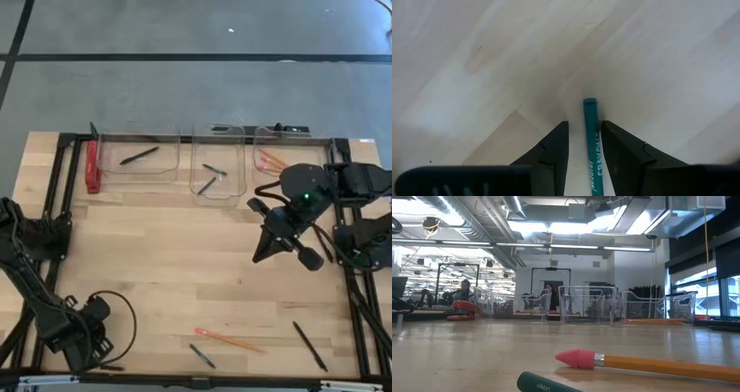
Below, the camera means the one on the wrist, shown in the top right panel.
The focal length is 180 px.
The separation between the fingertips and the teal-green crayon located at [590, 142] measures 0.008 meters.
